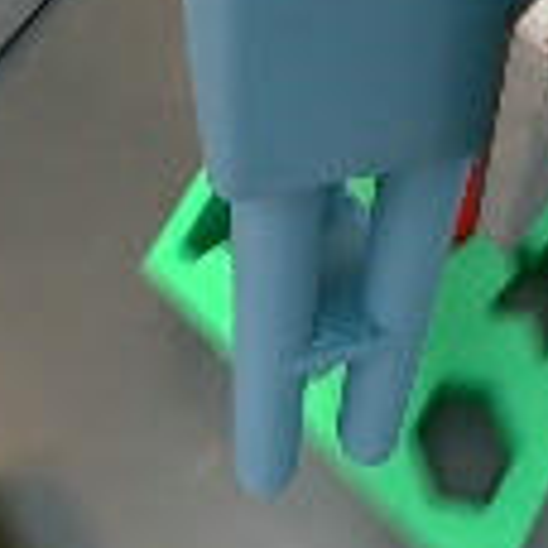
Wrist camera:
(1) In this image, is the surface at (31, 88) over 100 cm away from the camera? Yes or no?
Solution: no
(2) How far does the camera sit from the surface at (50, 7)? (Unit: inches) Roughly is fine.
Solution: Close to 21 in.
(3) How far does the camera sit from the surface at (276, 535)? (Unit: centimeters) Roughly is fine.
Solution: 44 cm or so.
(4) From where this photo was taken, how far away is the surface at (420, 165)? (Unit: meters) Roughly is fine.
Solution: The depth is 0.15 m.
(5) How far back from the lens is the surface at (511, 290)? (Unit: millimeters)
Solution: It's roughly 433 mm from the lens.
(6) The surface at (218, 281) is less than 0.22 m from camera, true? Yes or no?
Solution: no
